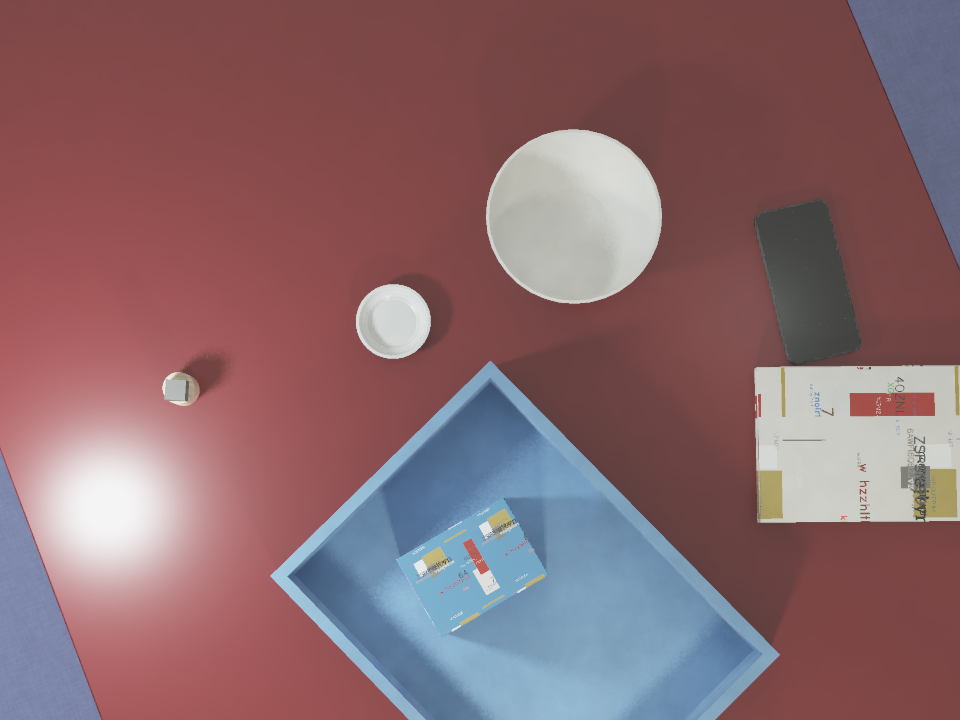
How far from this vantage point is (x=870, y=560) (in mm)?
2050

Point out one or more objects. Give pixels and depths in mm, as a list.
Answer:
- block (176, 390): 2015 mm

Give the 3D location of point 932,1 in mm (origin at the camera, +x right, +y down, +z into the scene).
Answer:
(627, -497, 2820)

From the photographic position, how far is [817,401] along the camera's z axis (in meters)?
2.038

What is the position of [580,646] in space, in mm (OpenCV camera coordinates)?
(101, 288, 2043)

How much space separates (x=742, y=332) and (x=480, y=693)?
1.479 ft

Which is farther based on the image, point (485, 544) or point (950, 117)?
point (950, 117)

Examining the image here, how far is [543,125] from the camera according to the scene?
2.089 m

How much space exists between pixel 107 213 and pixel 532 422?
48.8 cm

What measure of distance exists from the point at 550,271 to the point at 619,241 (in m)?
0.077

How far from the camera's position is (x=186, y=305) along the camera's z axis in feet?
6.817

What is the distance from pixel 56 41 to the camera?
2101mm

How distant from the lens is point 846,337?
2.060 metres

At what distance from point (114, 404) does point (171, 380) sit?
0.294 feet

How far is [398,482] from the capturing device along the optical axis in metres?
2.058

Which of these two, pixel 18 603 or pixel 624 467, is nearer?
pixel 624 467

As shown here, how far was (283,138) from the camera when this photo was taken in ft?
6.859
